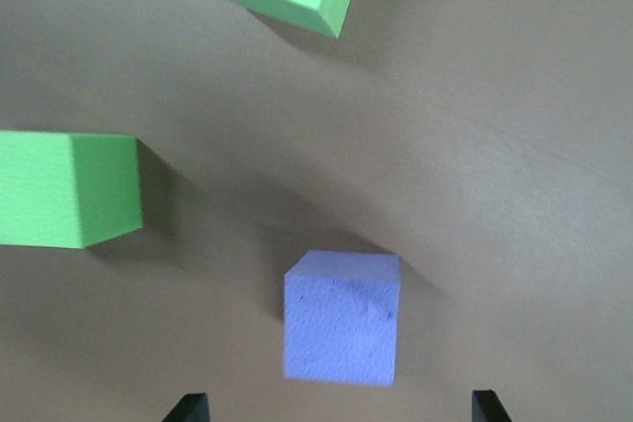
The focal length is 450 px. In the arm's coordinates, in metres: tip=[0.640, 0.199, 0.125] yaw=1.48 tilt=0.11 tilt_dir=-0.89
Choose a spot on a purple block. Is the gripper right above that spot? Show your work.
Purple block: at (341, 316)
Spot straight below the gripper: (358, 328)
Offset right in the picture ≈ -0.009 m
Offset up in the picture ≈ 0.006 m
Picture right, in the arm's axes = (cos(yaw), sin(yaw)) = (cos(1.48), sin(1.48)) = (0.091, 0.996)
Picture up, in the arm's axes = (-sin(yaw), cos(yaw)) = (-0.996, 0.091)
Move = offset right × picture right + offset up × picture up = -0.009 × (0.091, 0.996) + 0.006 × (-0.996, 0.091) = (-0.007, -0.008) m
New position = tip + move = (0.640, 0.199) + (-0.007, -0.008) = (0.633, 0.191) m
Length of the move = √((-0.007)² + (-0.008)²) = 0.011 m
Lined up (within 0.02 m)? 0.011 < 0.02, so yes
